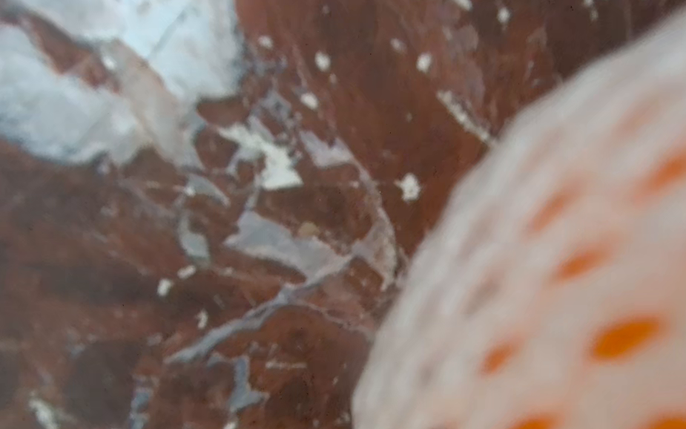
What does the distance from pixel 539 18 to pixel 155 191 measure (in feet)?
0.200

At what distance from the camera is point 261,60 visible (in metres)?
0.073

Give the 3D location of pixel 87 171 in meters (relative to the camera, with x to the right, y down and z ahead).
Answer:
(-0.034, -0.005, 0.072)

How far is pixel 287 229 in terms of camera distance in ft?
0.255

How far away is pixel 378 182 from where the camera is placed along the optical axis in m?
0.078

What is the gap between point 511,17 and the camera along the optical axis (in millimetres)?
76

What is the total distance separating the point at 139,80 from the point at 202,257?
0.93 inches

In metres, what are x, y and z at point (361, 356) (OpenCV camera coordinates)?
(0.003, 0.023, 0.084)

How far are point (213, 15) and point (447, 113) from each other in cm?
3.5

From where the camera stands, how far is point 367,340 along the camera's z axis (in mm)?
84

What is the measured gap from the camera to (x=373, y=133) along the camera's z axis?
0.251 ft

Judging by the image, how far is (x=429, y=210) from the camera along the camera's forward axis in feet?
0.263

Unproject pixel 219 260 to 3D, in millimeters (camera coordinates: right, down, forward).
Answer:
(-18, 7, 77)

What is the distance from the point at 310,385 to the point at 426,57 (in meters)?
0.052

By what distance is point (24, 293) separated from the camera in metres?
0.074

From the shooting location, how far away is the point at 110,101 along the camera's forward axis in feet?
0.233
